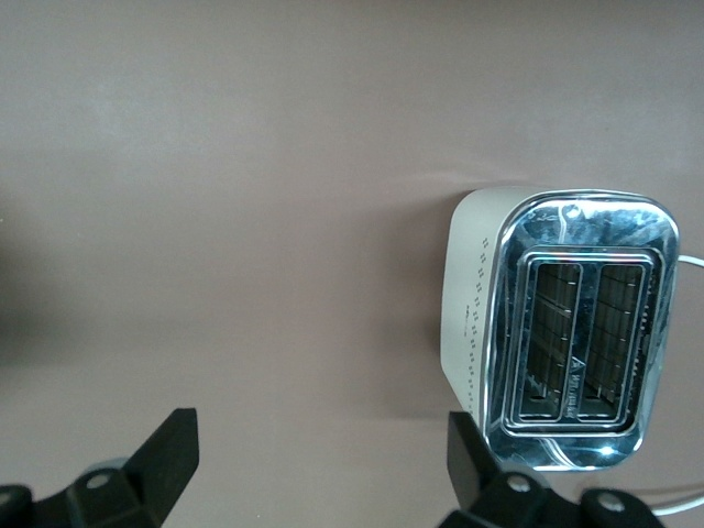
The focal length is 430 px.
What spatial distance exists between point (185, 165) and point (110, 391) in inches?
11.98

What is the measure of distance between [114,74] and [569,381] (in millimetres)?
563

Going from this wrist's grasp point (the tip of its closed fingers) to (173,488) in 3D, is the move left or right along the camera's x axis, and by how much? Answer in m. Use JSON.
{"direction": "left", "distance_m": 0.045}

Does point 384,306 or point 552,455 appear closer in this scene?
point 552,455

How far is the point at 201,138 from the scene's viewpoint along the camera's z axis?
19.19 inches

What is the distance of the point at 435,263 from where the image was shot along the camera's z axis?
20.61 inches

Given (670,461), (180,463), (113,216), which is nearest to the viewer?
(180,463)

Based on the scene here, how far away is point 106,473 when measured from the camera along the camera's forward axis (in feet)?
0.37

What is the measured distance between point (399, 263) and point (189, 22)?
14.18 inches

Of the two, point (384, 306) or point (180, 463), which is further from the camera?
point (384, 306)

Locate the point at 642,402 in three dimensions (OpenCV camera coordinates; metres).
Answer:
(0.253, 0.120, 0.370)

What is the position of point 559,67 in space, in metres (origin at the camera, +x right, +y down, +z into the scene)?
(0.235, -0.228, 0.485)

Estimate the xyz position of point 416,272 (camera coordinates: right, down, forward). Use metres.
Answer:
(0.076, 0.008, 0.525)

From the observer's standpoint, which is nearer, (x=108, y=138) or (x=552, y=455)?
(x=552, y=455)

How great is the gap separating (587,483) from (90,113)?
79.7 cm

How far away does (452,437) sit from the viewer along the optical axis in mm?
143

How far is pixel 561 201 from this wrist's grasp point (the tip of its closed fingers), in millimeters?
267

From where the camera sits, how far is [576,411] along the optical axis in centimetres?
37.5

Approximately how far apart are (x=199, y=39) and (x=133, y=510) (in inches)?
19.66

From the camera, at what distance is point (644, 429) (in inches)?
14.86

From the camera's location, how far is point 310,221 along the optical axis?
0.51 meters

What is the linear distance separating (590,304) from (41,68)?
24.00 inches

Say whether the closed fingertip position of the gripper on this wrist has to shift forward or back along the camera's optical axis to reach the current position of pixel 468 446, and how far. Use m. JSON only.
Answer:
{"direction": "back", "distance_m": 0.041}

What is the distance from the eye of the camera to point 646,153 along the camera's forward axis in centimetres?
50.6

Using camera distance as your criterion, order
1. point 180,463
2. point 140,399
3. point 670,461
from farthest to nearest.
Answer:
1. point 670,461
2. point 140,399
3. point 180,463

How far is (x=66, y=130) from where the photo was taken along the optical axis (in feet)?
1.58

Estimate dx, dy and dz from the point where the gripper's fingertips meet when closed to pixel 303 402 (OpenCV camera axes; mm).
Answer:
(-56, 117, 388)
